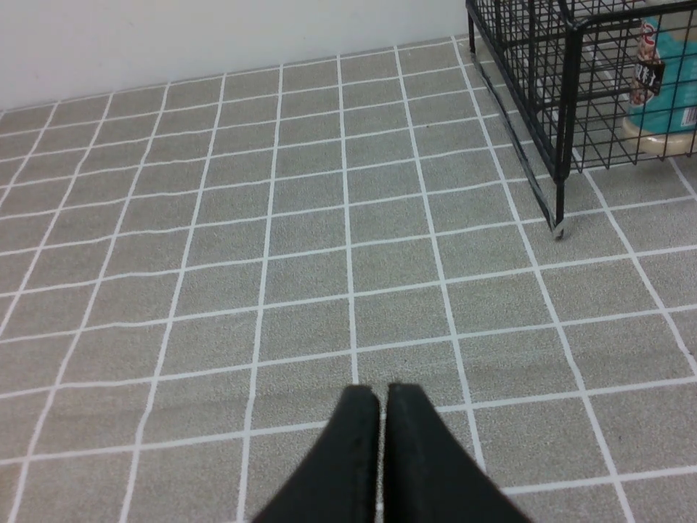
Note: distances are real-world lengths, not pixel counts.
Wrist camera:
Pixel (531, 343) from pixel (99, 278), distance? 24.3 centimeters
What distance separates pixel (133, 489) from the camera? 27.3 centimeters
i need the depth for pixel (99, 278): 38.2 centimeters
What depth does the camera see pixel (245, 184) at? 43.7 centimeters
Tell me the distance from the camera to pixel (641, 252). 33.6 centimeters
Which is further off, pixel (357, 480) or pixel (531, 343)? pixel (531, 343)
